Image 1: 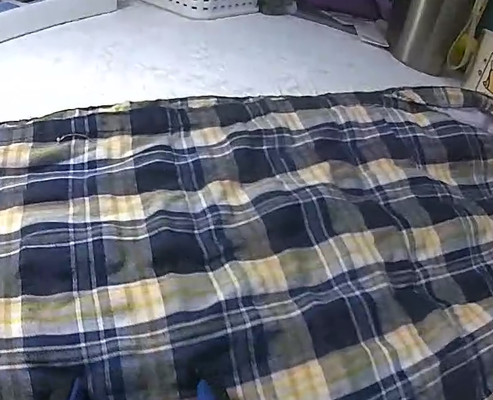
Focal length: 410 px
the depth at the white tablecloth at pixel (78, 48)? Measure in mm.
289

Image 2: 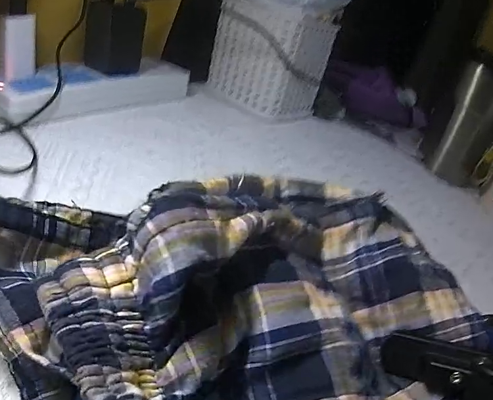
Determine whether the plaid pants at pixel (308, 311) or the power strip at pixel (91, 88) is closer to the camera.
plaid pants

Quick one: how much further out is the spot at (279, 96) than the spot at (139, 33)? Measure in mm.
65

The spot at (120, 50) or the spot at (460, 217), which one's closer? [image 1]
spot at (460, 217)

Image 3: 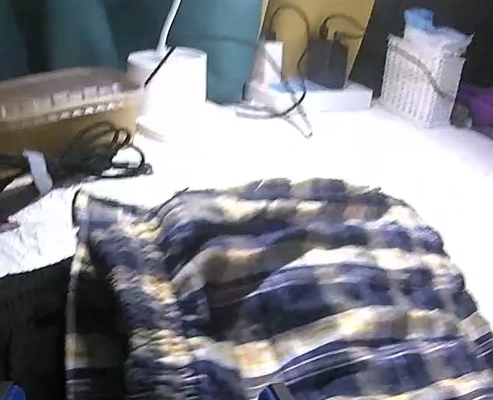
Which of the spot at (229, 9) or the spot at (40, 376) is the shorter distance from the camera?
spot at (40, 376)

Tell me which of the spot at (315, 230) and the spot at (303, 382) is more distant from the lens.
spot at (315, 230)

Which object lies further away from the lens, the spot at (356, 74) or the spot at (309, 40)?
spot at (356, 74)

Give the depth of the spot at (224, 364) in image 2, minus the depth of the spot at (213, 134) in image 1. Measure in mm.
-90

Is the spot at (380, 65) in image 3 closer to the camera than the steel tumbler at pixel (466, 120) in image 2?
no

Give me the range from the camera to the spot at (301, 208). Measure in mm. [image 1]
173

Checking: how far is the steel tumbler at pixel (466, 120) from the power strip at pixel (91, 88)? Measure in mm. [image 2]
403

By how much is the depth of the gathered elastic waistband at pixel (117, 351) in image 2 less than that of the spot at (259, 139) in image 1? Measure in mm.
111

